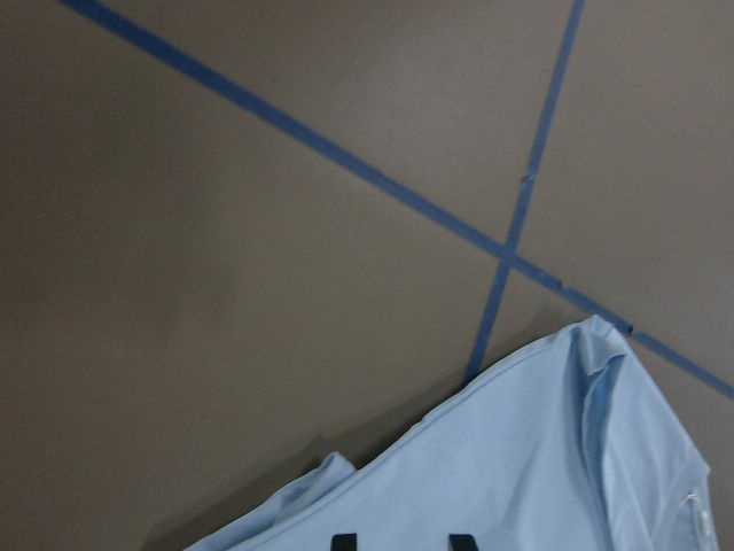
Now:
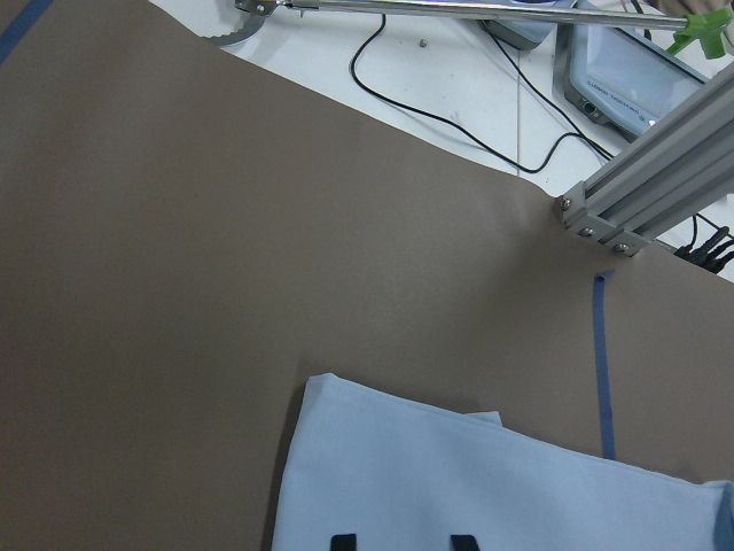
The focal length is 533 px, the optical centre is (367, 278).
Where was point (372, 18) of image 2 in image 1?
out of view
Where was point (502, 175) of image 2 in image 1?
out of view
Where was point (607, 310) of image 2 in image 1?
out of view
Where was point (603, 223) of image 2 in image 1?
out of view
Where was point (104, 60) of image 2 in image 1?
out of view
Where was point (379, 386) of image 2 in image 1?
out of view
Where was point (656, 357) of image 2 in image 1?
out of view
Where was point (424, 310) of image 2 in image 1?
out of view
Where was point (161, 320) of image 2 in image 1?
out of view
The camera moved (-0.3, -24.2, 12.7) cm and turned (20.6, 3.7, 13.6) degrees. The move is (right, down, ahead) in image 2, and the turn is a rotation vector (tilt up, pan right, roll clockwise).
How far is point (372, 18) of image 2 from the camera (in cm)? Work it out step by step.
Same point in image 1: out of view, so can't triangulate
Depth by eye ≈ 60.5 cm
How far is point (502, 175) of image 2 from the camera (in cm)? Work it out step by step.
Same point in image 1: out of view, so can't triangulate
Depth by eye ≈ 39.9 cm
